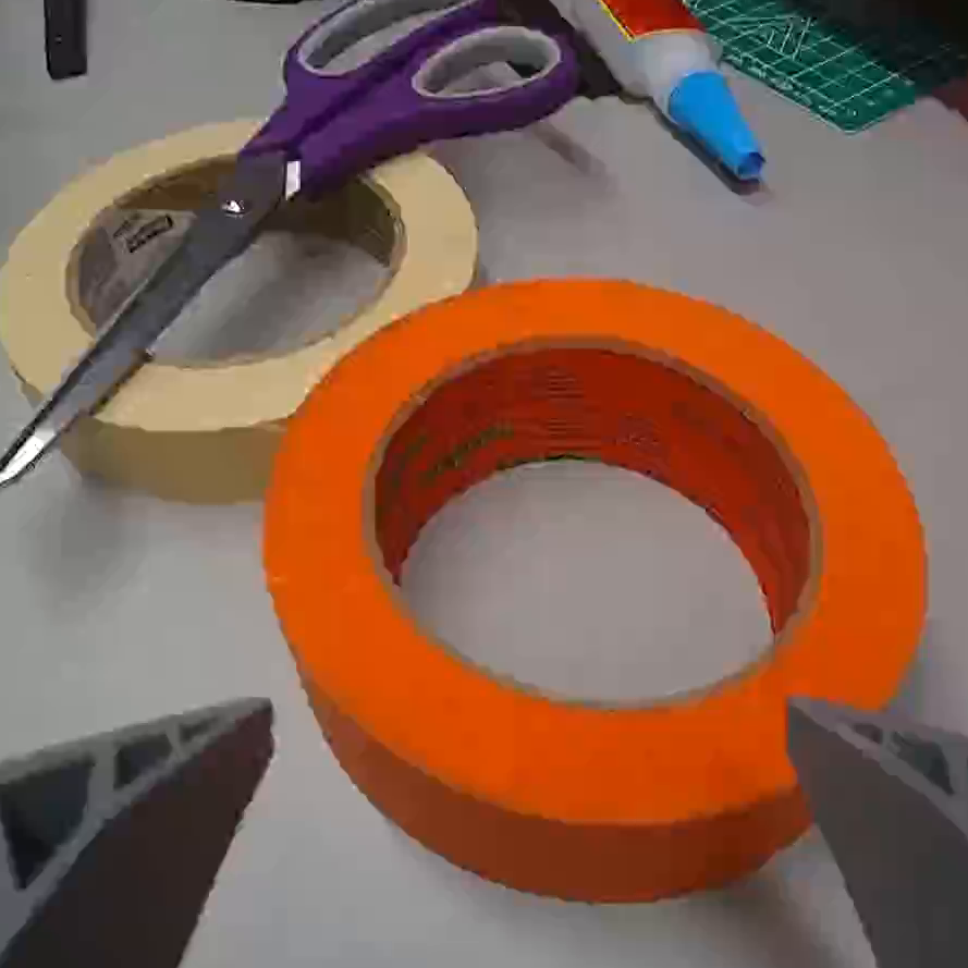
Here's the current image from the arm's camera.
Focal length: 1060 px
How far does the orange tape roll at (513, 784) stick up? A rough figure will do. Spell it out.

four centimetres

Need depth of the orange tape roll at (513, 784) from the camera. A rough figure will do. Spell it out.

fifteen centimetres

